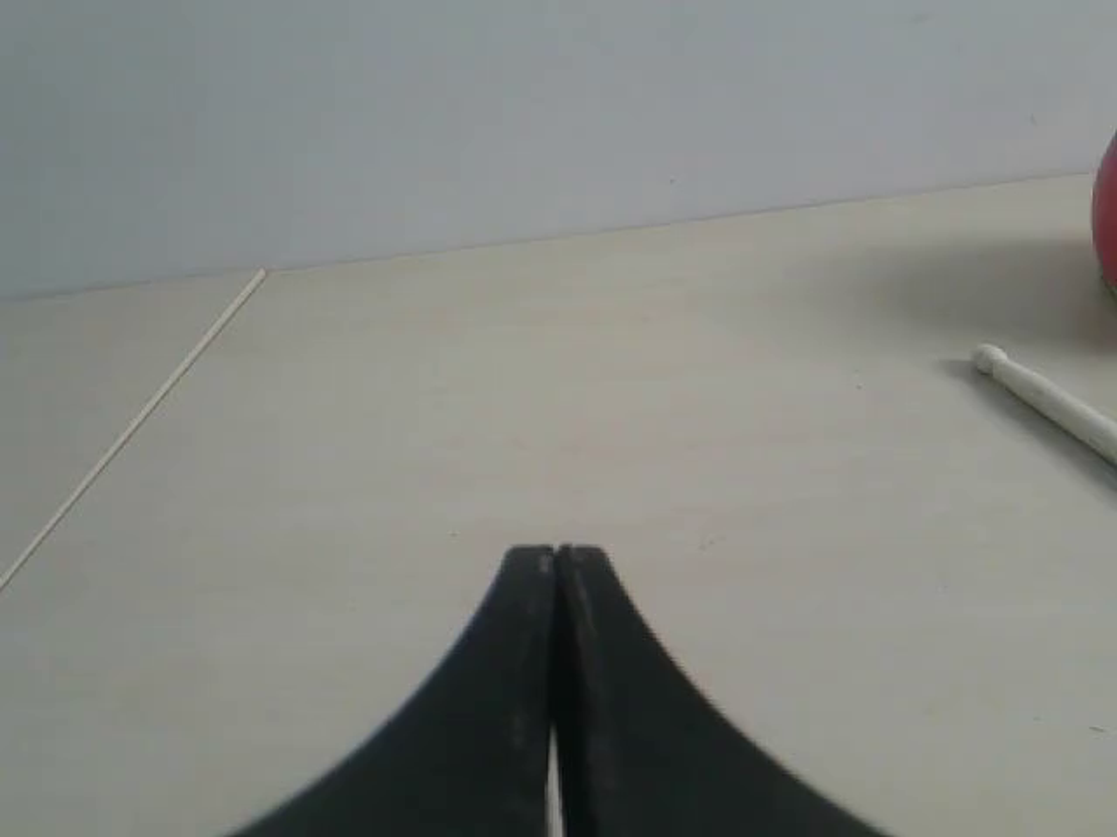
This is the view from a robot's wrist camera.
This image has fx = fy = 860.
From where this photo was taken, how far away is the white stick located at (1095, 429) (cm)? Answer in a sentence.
The picture puts the white stick located at (1095, 429) at a depth of 39.6 cm.
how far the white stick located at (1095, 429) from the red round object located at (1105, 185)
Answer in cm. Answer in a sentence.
The distance separating the white stick located at (1095, 429) and the red round object located at (1105, 185) is roughly 14.9 cm.
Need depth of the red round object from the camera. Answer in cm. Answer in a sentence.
The z-distance from the camera to the red round object is 46.1 cm.
